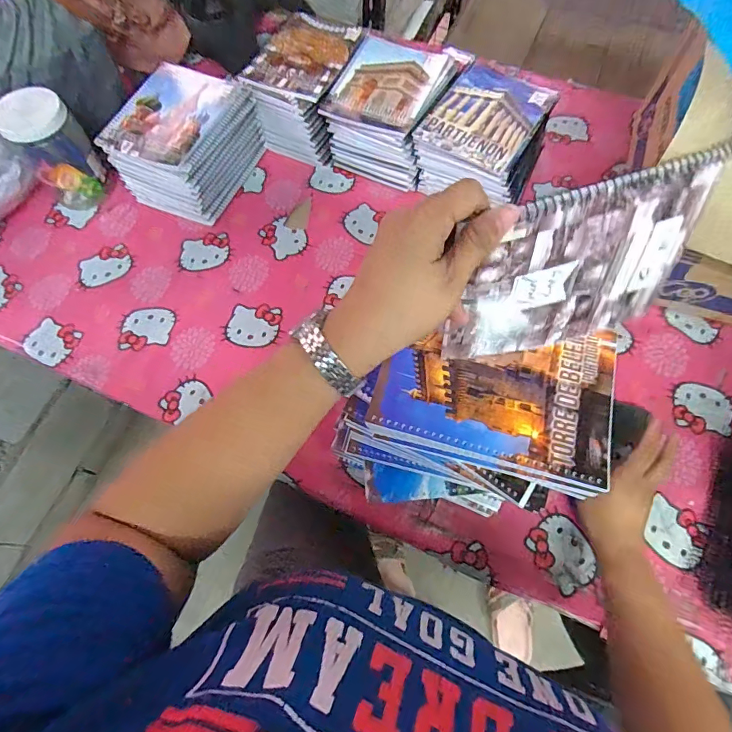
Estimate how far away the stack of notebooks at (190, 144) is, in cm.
74.7
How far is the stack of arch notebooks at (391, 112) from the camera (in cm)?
76.8
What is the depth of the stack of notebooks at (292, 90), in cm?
79.9
